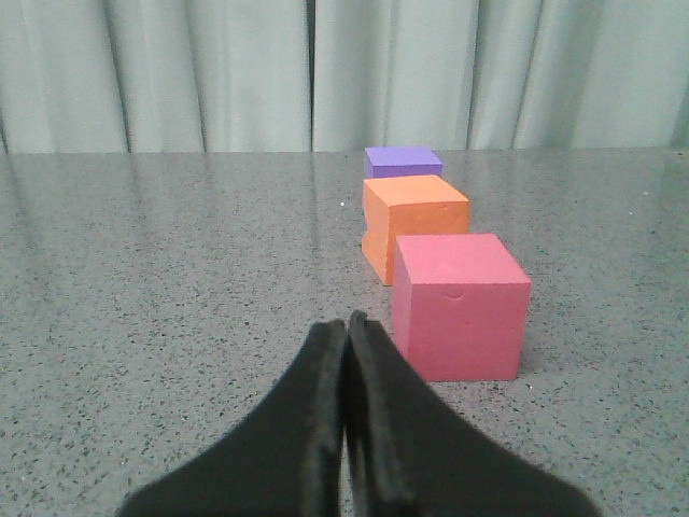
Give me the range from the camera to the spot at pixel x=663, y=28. 68.5 centimetres
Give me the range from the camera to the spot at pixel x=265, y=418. 7.7 centimetres
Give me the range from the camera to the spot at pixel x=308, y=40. 65.6 centimetres
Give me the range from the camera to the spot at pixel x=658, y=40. 69.2 centimetres
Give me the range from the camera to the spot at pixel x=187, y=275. 38.9 centimetres
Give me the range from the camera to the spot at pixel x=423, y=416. 7.8 centimetres
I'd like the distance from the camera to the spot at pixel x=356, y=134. 71.7 centimetres
